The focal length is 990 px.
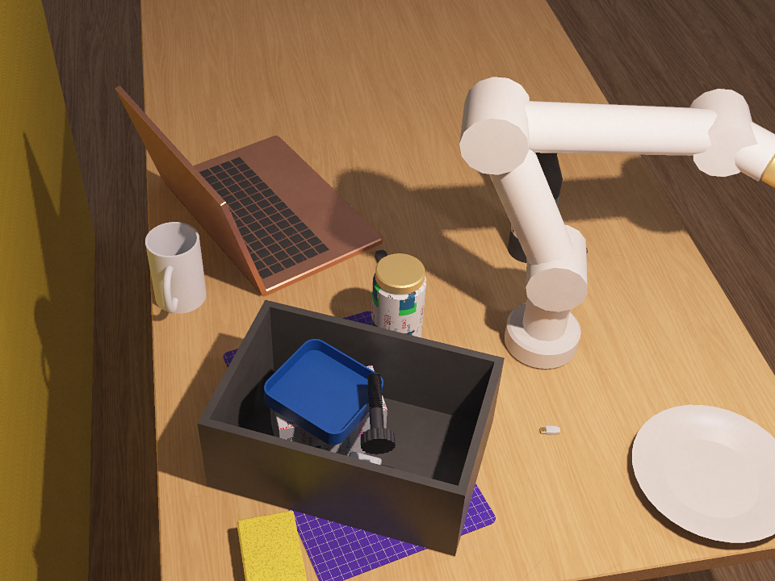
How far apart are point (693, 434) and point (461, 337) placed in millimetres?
324

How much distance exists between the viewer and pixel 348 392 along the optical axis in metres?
1.160

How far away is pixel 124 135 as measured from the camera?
9.678ft

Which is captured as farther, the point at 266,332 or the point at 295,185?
the point at 295,185

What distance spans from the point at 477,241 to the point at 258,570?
2.066ft

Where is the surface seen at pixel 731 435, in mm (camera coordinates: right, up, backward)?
(429, -181, -1234)

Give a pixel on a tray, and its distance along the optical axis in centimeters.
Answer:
(320,391), 115.7 centimeters

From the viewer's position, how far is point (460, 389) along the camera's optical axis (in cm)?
120.9

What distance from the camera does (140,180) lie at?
2802mm

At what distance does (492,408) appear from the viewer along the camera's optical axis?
3.838ft

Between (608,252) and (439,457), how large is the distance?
1.534 ft

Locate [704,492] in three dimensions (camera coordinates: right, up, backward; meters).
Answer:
(0.377, -0.241, -1.179)

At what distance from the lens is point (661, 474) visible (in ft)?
3.914

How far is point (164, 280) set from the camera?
1.282 m

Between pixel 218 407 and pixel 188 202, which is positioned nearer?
pixel 218 407

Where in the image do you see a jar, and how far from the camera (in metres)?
(399, 294), 1.228 metres

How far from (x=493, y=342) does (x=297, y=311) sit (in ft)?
0.962

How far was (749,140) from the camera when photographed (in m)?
1.190

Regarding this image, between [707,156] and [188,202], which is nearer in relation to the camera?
[707,156]
